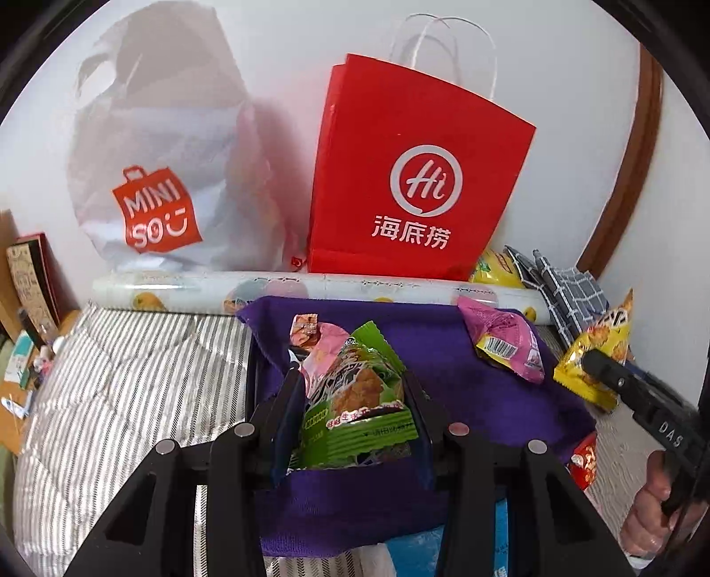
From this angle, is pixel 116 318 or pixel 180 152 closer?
pixel 180 152

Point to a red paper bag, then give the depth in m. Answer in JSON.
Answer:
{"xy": [417, 177], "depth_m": 0.262}

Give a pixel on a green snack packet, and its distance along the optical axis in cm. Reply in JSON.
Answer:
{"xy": [359, 399], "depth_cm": 8.9}

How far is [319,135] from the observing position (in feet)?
0.995

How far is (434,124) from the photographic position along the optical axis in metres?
0.222

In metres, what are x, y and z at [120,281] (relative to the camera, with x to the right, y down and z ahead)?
(-0.247, -0.030, 0.214)

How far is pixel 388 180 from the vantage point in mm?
263

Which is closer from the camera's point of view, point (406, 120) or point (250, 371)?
point (250, 371)

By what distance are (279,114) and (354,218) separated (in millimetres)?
177

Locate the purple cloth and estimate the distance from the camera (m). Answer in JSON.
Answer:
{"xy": [425, 350], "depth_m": 0.277}

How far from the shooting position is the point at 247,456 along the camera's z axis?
0.068 meters

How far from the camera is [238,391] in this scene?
0.206 meters

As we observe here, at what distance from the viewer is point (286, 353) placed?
221 millimetres

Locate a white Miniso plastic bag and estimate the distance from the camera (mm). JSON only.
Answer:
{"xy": [169, 177], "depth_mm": 180}

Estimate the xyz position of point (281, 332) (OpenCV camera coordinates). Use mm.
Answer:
(-61, 21, 237)

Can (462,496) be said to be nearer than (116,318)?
Yes

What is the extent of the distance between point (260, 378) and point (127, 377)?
0.133 metres

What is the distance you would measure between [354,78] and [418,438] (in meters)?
0.275

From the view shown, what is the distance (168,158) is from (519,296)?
45.7 centimetres

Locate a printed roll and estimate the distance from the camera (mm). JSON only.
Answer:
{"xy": [310, 289], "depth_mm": 262}

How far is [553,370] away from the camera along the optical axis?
0.255 meters

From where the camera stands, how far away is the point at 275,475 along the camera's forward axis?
6.6 cm
